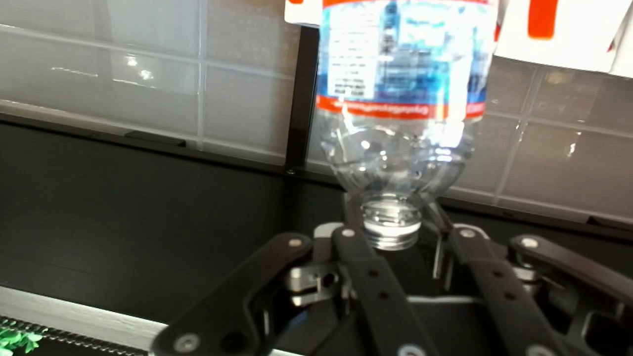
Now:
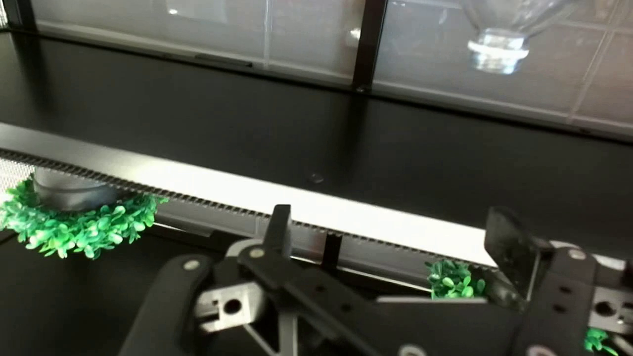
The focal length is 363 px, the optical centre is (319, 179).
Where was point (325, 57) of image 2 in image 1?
[258, 136]
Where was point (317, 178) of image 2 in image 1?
hidden
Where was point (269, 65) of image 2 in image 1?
[203, 143]
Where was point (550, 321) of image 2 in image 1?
on the gripper
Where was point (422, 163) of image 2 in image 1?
hidden
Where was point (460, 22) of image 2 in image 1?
hidden
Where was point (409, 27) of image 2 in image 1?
hidden
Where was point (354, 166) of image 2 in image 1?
hidden
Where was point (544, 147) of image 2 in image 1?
hidden
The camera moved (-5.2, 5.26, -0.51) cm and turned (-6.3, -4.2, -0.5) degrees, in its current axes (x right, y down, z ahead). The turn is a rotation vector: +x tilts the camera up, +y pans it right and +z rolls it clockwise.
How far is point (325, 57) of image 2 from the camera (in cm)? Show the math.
In image 1: (258, 136)
Lens distortion: small
With the camera's turn undone = (258, 136) rotated by (6.3, 4.2, 0.5) degrees = (285, 95)
Disparity in x = 285 - 325 = -40 px
Pixels from centre = 285 - 319 = -34 px
Depth = (focal length * move right - pixels from centre * move ahead) / disparity = (363 * (-5.2) - (-34) * (-0.51)) / (-40) = (-1887.6 - 17.34) / (-40) = -1904.94 / (-40) = 47.6 cm
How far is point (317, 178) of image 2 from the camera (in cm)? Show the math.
In image 1: hidden, so can't triangulate
Estimated depth ≈ 24.0 cm
